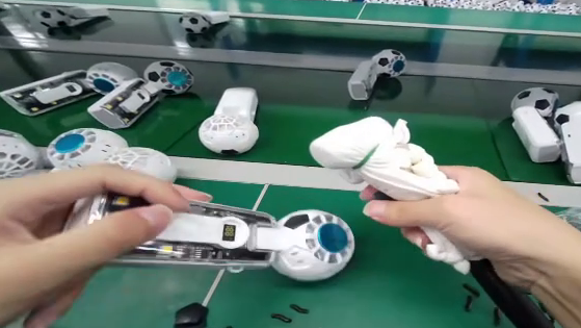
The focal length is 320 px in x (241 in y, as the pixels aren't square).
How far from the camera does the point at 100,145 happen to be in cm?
37.2

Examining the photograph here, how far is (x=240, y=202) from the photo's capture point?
0.379m

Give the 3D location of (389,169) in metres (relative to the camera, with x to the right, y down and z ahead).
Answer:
(0.058, 0.004, 0.181)

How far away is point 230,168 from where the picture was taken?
417 millimetres

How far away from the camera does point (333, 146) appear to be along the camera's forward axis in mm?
183

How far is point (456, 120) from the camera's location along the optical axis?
445 mm

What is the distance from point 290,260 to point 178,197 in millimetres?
100

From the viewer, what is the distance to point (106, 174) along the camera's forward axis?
0.164 metres

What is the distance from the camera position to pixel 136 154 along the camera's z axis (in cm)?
34.1

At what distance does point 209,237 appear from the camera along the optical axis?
19.4 cm

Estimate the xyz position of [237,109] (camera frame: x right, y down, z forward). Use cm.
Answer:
(-6.4, -9.4, 44.0)

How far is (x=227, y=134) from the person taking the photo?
0.392m

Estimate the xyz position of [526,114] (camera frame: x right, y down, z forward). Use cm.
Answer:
(31.3, -8.7, 37.2)
